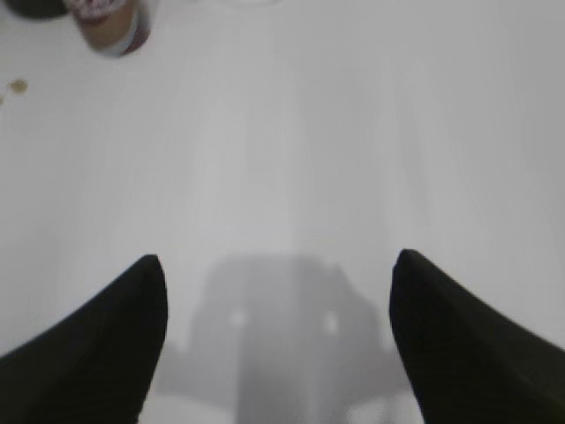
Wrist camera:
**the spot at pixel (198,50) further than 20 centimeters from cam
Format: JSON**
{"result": true}

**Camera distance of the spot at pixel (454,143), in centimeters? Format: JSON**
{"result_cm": 31.9}

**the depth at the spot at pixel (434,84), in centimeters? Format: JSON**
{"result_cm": 34.9}

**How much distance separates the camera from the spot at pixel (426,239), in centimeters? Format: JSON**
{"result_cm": 28.1}

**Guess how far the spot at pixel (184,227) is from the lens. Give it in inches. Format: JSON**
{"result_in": 11.6}

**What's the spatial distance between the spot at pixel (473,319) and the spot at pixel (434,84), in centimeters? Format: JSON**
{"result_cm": 30.1}

